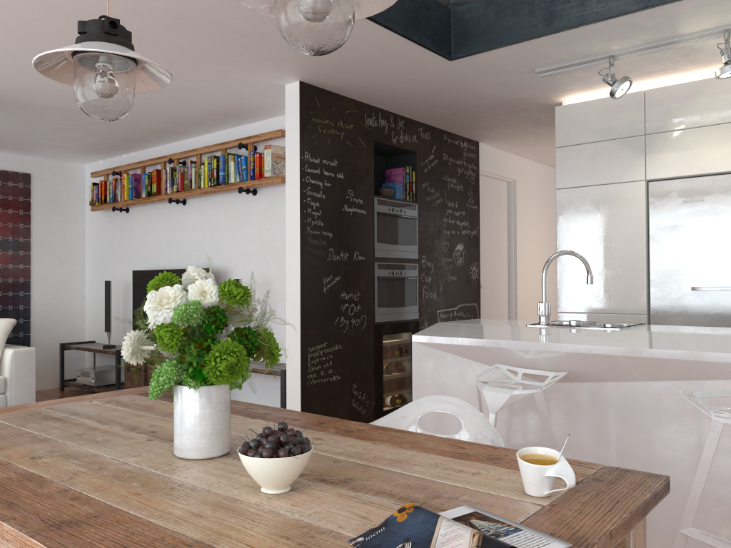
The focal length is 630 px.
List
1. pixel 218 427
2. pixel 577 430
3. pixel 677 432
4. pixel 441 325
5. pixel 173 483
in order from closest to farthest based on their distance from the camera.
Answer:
pixel 173 483 → pixel 218 427 → pixel 677 432 → pixel 577 430 → pixel 441 325

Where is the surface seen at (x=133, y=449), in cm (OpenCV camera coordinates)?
(-57, 43, 154)

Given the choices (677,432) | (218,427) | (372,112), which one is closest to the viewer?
(218,427)

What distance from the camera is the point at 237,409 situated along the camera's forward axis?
79.7 inches

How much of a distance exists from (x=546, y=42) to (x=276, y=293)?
2.80 metres

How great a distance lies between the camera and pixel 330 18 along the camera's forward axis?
123cm

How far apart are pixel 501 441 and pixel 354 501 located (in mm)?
1074

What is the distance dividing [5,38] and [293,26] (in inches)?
120

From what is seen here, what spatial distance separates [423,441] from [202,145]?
483 centimetres

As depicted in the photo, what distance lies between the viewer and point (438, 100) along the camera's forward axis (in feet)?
15.6

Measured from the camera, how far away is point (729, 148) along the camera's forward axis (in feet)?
13.1

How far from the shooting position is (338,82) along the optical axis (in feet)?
14.2

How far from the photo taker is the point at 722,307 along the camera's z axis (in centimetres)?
403

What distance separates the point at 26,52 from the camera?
3.73m

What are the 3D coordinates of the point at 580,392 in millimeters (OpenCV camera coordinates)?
(931, 516, 2748)

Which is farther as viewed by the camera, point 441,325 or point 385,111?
point 385,111

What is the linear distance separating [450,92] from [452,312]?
2.06 metres

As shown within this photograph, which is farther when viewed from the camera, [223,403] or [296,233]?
[296,233]

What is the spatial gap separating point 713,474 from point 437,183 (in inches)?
143

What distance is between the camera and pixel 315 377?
4363 mm

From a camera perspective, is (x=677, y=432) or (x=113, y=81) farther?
(x=677, y=432)

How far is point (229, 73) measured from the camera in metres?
4.13

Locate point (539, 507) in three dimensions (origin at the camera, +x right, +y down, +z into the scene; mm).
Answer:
(309, 416, 1126)
